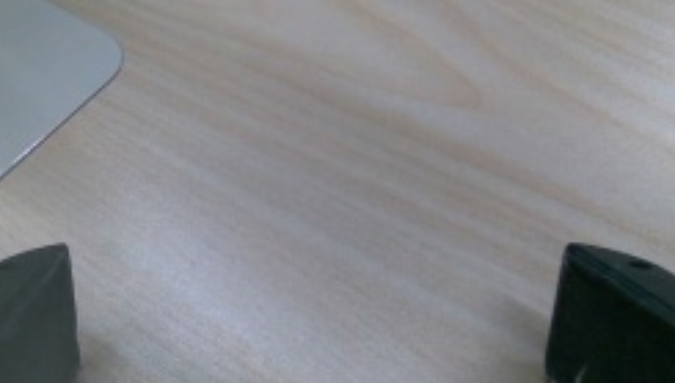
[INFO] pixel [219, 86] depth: 13.3 centimetres
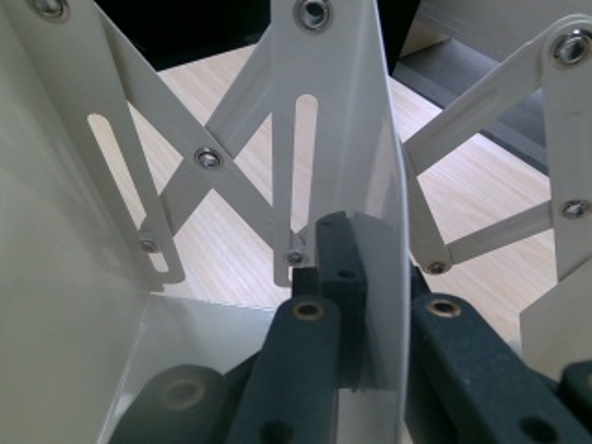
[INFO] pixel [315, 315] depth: 7.0 centimetres
